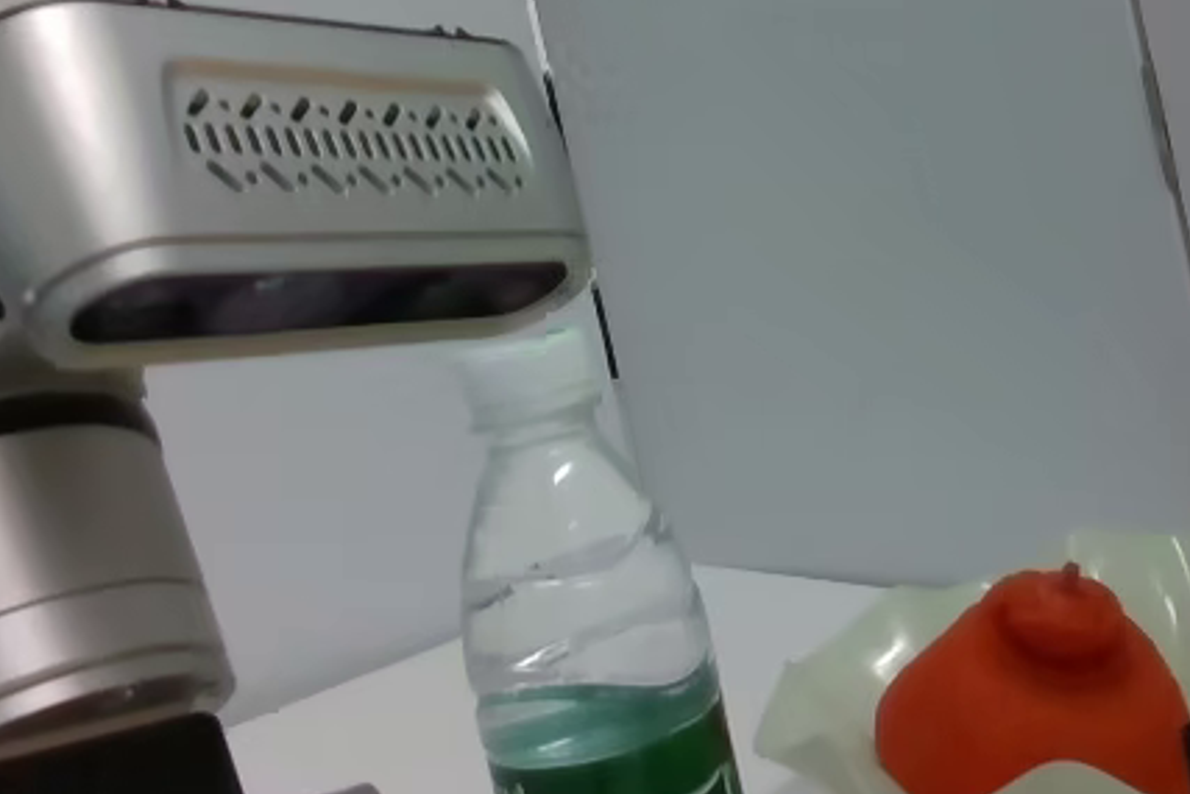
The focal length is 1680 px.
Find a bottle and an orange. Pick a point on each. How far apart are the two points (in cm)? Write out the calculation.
Bottle: pixel (572, 633), depth ≈ 40.2 cm
Orange: pixel (1029, 711), depth ≈ 45.7 cm
Gap in the image plane ≈ 12.3 cm
Depth gap = 45.7 − 40.2 = 5.5 cm
Distance = √(gap in the image plane² + depth gap²) = √(12.3² + 5.5²) = 13.5 cm
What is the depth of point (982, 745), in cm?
45.4
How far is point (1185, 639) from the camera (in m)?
0.550
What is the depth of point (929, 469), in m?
0.761
